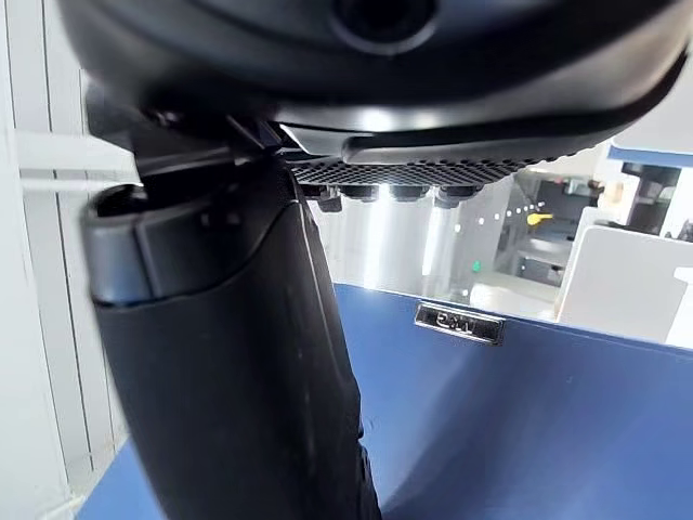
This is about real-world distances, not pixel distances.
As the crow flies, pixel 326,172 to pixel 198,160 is 4cm.
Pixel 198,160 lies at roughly 6cm from the camera.
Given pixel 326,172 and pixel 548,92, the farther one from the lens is pixel 326,172.
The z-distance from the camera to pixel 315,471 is 7cm.
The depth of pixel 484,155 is 7cm.
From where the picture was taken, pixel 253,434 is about 6cm away.
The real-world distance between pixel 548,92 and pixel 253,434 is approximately 8cm.
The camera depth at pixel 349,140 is 6cm.
